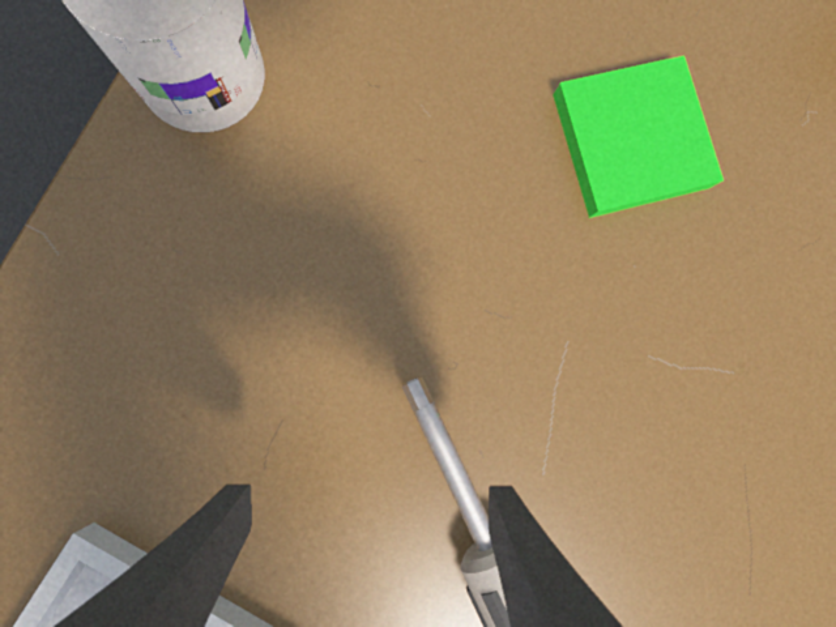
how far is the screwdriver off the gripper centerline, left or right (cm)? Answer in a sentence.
Centering the tool tip on the screwdriver calls for a sideways translation of 3.2 centimeters to the right.
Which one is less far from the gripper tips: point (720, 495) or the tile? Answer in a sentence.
From the fingertips, the nearer of point (720, 495) and the tile is point (720, 495).
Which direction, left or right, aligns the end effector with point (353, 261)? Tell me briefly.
Relative to the gripper, point (353, 261) is on the left.
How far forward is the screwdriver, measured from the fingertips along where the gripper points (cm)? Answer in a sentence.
The gripper's remaining advance to be level with the screwdriver is 3.4 centimeters.
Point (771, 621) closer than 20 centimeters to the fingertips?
yep
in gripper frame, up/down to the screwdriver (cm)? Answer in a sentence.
In the gripper frame, the vertical correction needed to align with the screwdriver is 1.7 centimeters down.
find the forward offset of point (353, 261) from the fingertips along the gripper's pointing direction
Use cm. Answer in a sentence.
Point (353, 261) lies ahead of the gripper tips, along the gripper axis, by 6.9 centimeters.
